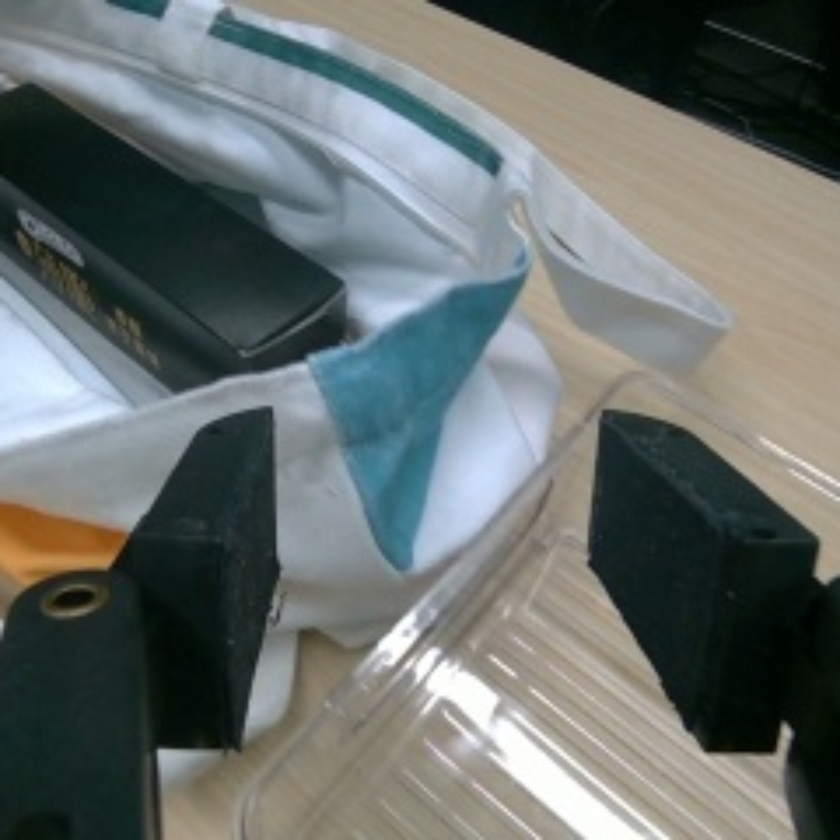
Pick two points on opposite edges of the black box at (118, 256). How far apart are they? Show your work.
True span ≈ 6.5 cm
Edges: (81, 315), (171, 174)
Apparent span = √((171 − 81)² + (315 − 174)²) = 167 px
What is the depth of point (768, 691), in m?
0.074
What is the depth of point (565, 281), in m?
0.234
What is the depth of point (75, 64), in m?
0.336
